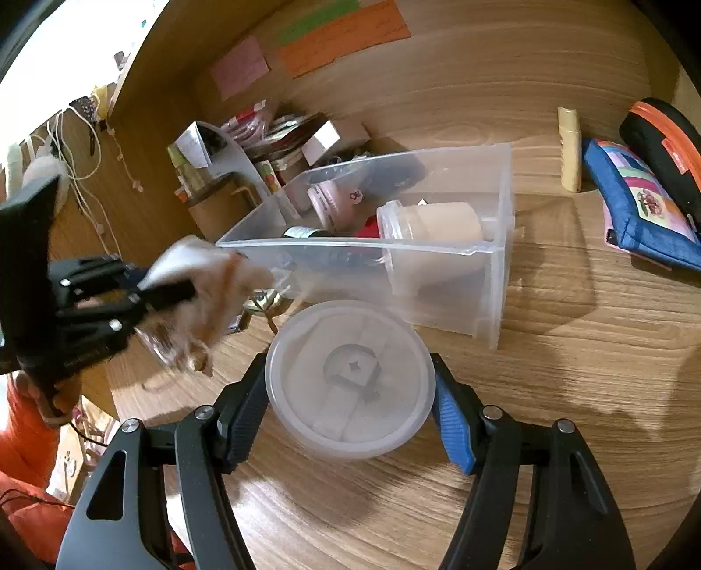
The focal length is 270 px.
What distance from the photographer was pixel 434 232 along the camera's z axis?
0.158 metres

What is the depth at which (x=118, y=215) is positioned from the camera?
350 millimetres

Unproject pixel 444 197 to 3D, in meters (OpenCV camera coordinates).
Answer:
(0.104, -0.100, 0.258)

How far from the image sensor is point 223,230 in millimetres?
374

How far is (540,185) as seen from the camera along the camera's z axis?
25.3 cm

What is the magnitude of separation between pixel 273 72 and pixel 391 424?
1.625 ft

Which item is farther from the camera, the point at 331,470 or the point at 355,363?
the point at 331,470

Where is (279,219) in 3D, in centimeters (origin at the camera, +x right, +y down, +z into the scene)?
(-7.9, -8.7, 31.0)

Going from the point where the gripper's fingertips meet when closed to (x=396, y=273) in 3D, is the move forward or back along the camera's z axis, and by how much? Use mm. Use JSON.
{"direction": "forward", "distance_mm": 23}

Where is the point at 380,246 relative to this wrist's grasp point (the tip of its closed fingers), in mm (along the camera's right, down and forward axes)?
(17, -61, 12)

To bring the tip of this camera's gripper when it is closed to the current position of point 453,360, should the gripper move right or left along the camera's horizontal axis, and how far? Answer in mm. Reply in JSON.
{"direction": "right", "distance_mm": 66}

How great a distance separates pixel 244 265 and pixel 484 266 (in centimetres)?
15.1

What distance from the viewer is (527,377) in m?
0.126

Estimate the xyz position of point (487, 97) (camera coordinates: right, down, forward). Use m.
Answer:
(0.173, -0.238, 0.232)

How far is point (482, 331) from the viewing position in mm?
150

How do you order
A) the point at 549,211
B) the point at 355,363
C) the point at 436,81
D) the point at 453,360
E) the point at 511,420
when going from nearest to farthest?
the point at 511,420 → the point at 355,363 → the point at 453,360 → the point at 549,211 → the point at 436,81

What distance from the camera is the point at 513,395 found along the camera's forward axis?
0.123 m

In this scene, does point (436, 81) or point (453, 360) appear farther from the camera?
point (436, 81)

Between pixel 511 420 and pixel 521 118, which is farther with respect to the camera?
pixel 521 118

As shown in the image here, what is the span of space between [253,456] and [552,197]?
0.376 metres

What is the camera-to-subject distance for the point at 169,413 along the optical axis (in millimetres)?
205

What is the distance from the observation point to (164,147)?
1.305 feet

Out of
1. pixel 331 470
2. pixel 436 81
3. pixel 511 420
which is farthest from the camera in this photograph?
pixel 436 81

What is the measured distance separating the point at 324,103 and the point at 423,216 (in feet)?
1.037

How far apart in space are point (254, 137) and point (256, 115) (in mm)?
40

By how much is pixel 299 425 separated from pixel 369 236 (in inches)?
8.82

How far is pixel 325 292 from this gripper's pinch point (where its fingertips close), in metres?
0.097
